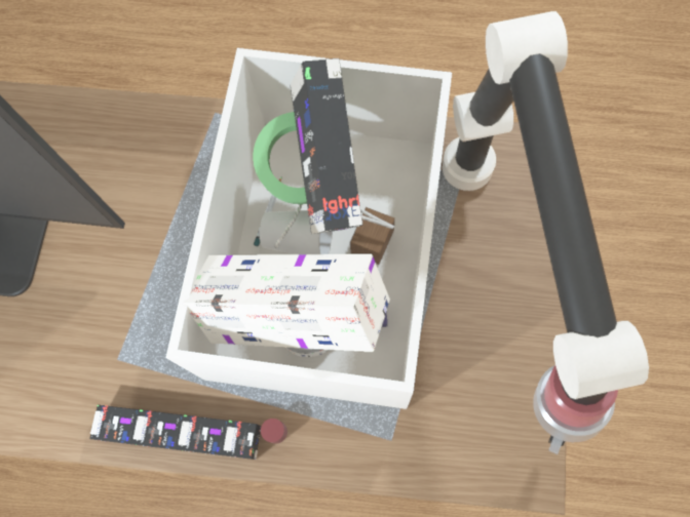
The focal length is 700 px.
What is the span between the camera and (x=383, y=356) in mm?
895

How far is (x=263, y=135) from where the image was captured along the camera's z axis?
0.84 metres

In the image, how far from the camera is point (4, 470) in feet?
5.40

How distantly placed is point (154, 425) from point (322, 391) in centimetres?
20.9

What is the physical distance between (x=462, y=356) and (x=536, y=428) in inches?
4.95

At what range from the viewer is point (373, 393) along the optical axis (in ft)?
2.53

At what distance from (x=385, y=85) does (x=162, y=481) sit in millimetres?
1153

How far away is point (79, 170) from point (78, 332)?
0.23m

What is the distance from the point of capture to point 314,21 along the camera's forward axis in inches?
78.13

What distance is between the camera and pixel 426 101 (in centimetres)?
87.8

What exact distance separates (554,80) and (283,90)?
40.5 cm

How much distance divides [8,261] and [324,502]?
0.94 m

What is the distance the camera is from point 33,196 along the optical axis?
0.79 meters

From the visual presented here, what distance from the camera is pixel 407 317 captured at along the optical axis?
0.91 m

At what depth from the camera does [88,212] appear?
0.82 m

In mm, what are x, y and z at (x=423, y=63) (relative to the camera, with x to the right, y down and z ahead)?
(218, -541, 1927)

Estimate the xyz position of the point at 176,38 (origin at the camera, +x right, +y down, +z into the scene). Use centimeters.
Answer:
(-47.6, -62.2, 198.6)

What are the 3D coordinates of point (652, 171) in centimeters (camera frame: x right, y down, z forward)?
(80.2, -22.6, 179.9)
